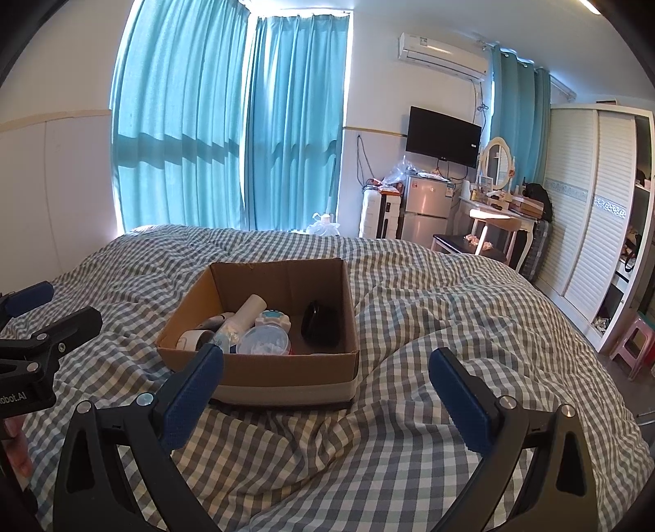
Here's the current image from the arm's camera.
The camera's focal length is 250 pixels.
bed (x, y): column 430, row 295
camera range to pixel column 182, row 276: 0.47 m
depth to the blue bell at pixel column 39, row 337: can't see any blue bell
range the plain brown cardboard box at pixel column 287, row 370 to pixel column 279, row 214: 2.34 m
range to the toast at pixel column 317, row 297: not in this picture
